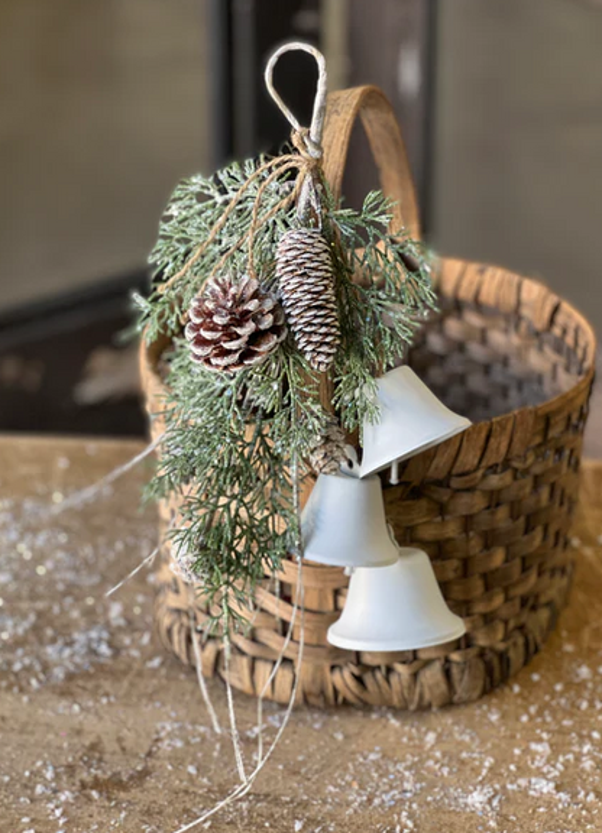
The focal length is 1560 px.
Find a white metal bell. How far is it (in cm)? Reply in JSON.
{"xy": [395, 608], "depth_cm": 89.1}
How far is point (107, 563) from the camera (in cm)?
114.1
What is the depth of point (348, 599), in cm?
90.7
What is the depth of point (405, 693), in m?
0.96
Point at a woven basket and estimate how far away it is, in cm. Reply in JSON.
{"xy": [442, 486], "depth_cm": 91.2}
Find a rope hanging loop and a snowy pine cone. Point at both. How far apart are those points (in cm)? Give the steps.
Rope hanging loop: pixel (304, 133), depth ≈ 85.4 cm
Snowy pine cone: pixel (308, 294), depth ≈ 82.4 cm
Gap across the image ≈ 9.1 cm
Depth gap = 85.4 - 82.4 = 3.0 cm
Distance = sqrt(gap across the image^2 + depth gap^2) = sqrt(9.1^2 + 3.0^2) = 9.6 cm
